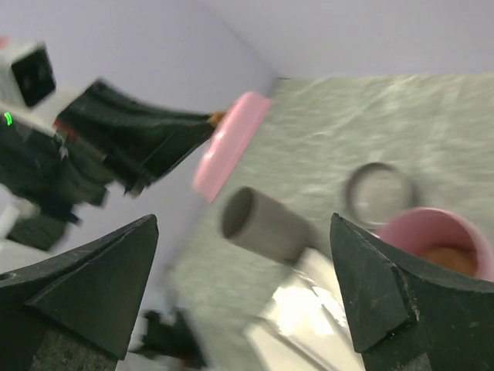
Which of the two, the pink lid near 232,137 or the grey lid near 380,192, is further from the camera?
Answer:
The grey lid
Is the pink lid near 232,137's width under 5.2 cm?
Answer:
Yep
What's the span of the pink lid near 232,137 along its longest direction, in cm?
Answer:
Roughly 9.5 cm
